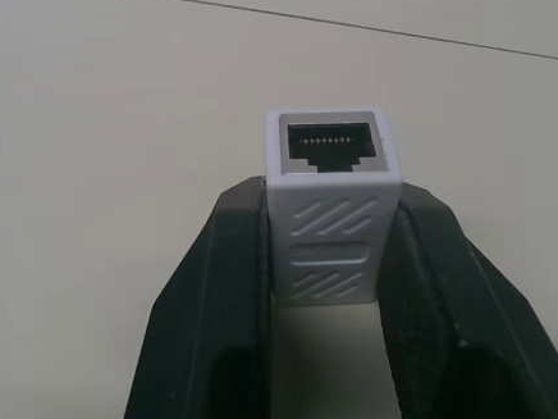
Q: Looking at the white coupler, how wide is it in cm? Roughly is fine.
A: Looks like 2 cm.
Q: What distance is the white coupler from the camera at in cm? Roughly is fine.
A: It's 8 cm away.
